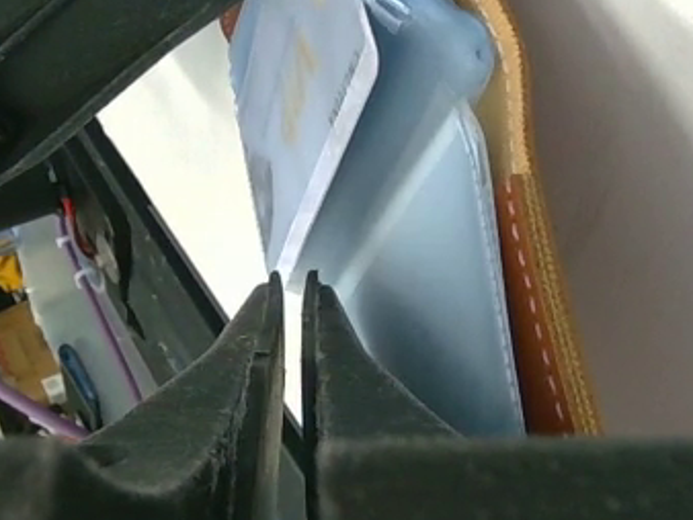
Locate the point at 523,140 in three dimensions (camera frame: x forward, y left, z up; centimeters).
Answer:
(10.3, -2.3, 1.5)

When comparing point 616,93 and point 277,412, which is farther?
point 616,93

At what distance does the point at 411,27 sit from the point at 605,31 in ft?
0.091

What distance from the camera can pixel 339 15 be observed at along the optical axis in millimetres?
119

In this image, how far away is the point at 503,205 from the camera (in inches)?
4.02

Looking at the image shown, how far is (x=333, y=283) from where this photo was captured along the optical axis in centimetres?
14.8

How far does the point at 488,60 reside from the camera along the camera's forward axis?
0.105m

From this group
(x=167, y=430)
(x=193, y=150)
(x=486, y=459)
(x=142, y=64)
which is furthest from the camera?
(x=193, y=150)

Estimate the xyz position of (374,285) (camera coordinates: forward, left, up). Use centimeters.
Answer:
(13.3, -0.5, -0.4)

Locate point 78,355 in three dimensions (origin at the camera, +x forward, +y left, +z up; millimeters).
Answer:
(764, 253, -89)

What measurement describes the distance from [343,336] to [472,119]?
3.5cm

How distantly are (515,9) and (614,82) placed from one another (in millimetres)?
21

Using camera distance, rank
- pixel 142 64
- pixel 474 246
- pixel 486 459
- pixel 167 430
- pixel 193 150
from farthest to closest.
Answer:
pixel 193 150
pixel 142 64
pixel 474 246
pixel 167 430
pixel 486 459

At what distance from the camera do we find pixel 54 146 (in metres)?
0.187

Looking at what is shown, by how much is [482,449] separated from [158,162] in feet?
0.995

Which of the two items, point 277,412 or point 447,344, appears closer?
point 277,412

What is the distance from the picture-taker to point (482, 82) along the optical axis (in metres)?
0.105

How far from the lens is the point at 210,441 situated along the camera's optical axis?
8.0cm

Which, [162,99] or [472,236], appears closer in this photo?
[472,236]

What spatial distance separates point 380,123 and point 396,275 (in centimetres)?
2.4

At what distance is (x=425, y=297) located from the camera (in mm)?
118

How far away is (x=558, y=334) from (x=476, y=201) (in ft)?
0.063

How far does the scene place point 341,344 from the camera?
0.111 meters
